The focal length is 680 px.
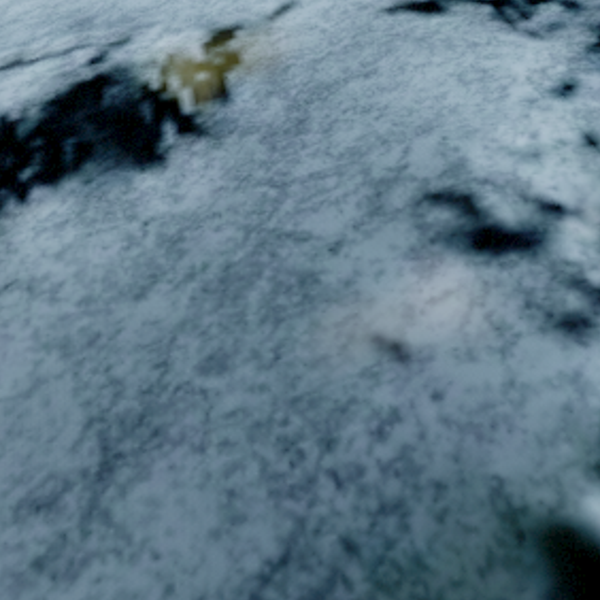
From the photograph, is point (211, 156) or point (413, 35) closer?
point (211, 156)

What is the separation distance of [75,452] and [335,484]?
0.81 feet

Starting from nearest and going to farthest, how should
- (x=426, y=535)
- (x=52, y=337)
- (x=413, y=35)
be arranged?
(x=426, y=535)
(x=52, y=337)
(x=413, y=35)

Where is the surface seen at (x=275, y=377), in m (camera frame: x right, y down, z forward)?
(-0.02, 0.07, 0.66)

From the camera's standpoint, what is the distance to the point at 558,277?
2.16 ft

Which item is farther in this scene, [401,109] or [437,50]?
[437,50]

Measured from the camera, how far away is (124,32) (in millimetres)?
1090

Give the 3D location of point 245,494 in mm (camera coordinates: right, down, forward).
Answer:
(-45, 154, 605)

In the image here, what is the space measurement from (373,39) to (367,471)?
648mm

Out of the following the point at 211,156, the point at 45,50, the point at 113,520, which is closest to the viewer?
the point at 113,520

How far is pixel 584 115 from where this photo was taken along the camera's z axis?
0.81m

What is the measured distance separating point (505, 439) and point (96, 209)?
54 centimetres

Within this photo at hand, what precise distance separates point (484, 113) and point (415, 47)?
0.18 m

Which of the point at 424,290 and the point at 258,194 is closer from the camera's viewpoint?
the point at 424,290

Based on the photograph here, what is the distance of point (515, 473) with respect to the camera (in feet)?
1.86

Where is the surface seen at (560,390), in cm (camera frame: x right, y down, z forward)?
(22, 7, 59)

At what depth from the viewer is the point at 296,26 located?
1017mm

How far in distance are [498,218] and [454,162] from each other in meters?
0.10

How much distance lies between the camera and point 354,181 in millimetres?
794

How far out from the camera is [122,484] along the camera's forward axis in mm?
635

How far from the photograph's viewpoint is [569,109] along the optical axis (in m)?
0.82

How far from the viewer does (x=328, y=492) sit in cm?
59

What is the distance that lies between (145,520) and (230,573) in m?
0.09
